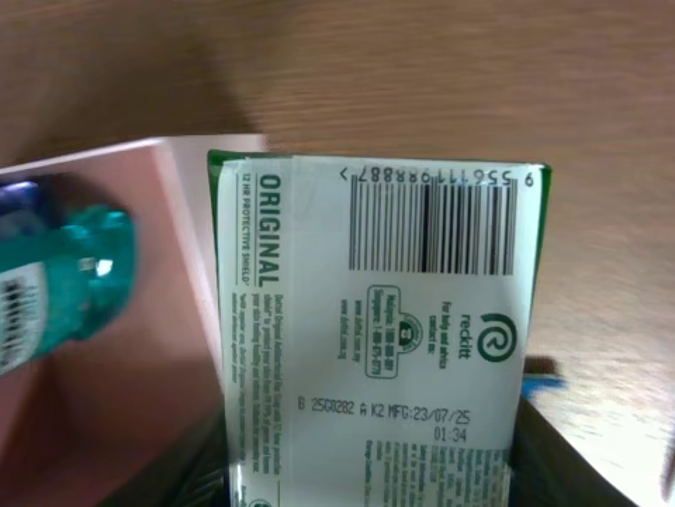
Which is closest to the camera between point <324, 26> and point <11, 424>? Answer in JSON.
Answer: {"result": "point <324, 26>"}
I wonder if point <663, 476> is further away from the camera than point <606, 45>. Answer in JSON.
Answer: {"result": true}
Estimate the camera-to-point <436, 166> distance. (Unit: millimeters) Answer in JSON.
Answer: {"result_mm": 65}
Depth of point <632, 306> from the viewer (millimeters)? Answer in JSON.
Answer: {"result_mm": 229}
